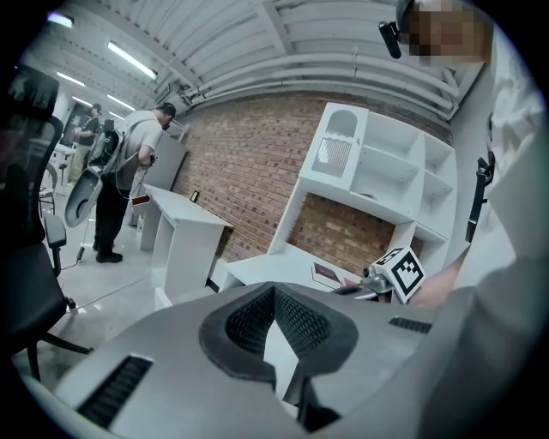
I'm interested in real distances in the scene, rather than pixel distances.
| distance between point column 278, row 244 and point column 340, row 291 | 650 millimetres |
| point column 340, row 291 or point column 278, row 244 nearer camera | point column 340, row 291 |
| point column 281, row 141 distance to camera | 1208 millimetres |
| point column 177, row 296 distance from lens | 910 millimetres |
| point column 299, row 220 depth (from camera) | 1043 millimetres |
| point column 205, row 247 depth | 1055 millimetres |
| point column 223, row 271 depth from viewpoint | 1240 millimetres |
